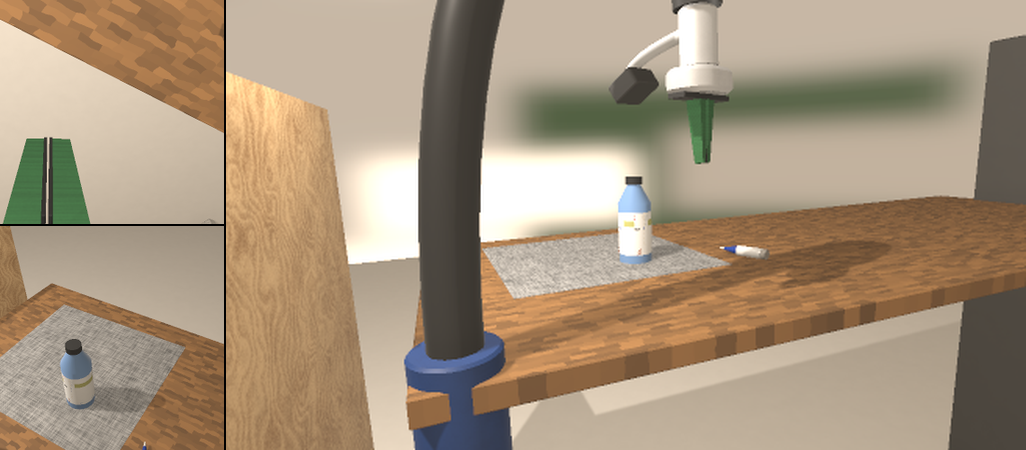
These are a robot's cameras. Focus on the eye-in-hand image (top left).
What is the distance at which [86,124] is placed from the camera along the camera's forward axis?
5.232 feet

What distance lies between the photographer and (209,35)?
12.24 inches

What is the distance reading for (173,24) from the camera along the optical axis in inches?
11.66

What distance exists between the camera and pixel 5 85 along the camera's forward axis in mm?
1354

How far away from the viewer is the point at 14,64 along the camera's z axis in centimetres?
129.1

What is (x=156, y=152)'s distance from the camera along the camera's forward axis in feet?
5.940

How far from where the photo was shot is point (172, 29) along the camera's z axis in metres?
0.299
